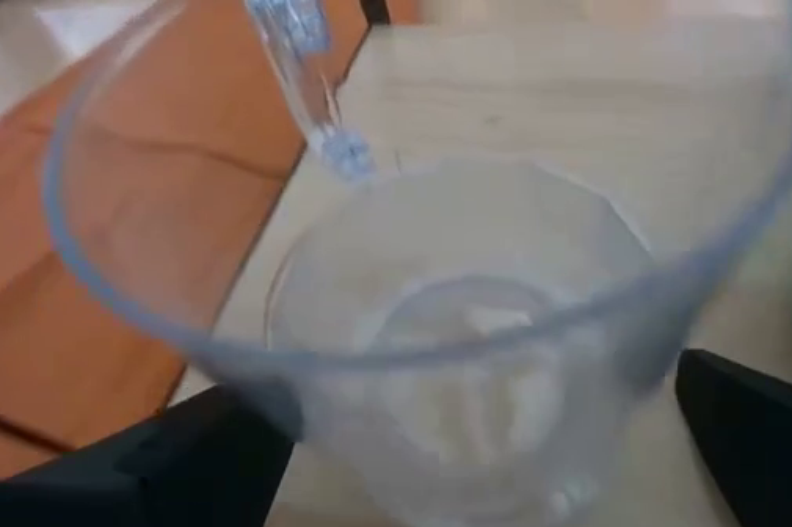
### Say whether the arm needs to shift left or right to align with the orange-brown sheet at x=47, y=363.
Going by the photo, left.

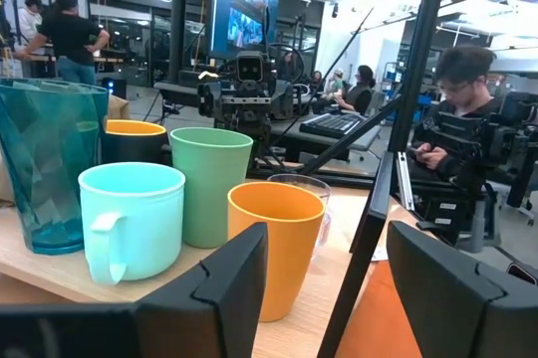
### Say whether the arm needs to shift left or right to align with the light blue mug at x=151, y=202.
Going by the photo, left.

